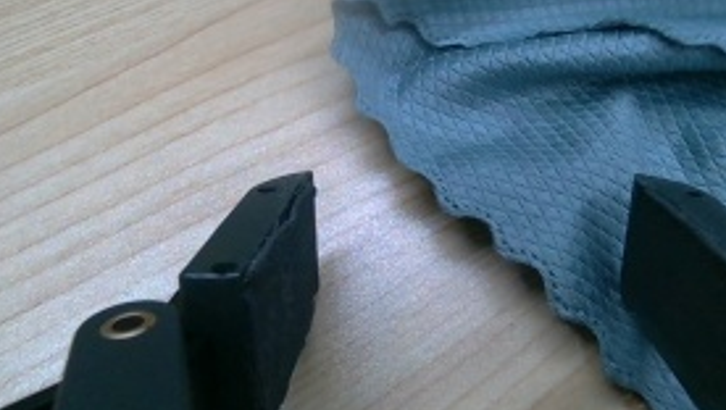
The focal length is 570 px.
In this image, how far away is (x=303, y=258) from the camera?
8.7cm

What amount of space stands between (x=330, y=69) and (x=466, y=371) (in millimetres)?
75

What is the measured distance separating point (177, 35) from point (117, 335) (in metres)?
0.097

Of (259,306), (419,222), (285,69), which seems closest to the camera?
(259,306)

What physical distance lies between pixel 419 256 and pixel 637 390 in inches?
1.74

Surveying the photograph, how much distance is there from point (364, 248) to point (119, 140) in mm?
60

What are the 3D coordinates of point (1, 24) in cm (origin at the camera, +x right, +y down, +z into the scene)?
(-9.0, -4.5, 14.9)

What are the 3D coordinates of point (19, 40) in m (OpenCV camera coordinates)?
(-0.084, -0.040, 0.146)

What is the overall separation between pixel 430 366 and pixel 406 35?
0.217ft

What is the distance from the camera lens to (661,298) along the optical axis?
7.7 centimetres

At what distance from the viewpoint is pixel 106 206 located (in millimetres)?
121

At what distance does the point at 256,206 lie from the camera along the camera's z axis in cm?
8.5

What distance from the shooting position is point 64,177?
12.5 cm

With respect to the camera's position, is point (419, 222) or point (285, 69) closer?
point (419, 222)

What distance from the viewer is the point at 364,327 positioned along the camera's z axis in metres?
0.105

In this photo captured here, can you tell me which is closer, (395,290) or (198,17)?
(395,290)

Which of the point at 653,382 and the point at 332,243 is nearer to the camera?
the point at 653,382

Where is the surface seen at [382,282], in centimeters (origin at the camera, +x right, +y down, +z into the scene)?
(0.4, 1.5, 10.9)

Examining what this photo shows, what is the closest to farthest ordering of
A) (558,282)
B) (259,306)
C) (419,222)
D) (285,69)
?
1. (259,306)
2. (558,282)
3. (419,222)
4. (285,69)

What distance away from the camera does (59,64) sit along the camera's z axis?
0.141 meters

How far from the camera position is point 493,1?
0.115 m

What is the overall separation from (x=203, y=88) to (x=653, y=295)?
10.4 centimetres

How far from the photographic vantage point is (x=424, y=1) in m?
0.114
